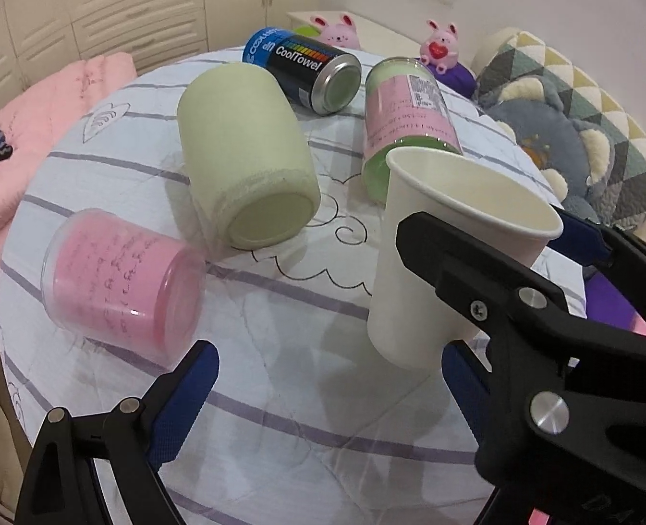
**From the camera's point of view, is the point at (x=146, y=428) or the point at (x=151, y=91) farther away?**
The point at (x=151, y=91).

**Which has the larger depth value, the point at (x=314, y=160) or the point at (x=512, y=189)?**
The point at (x=314, y=160).

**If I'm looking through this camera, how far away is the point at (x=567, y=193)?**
20.1 inches.

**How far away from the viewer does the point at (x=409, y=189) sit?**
3.4 inches.

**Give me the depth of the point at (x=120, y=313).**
3.9 inches.

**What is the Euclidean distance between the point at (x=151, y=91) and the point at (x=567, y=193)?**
32.2 inches.

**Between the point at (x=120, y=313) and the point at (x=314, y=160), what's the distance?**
6.7 inches.

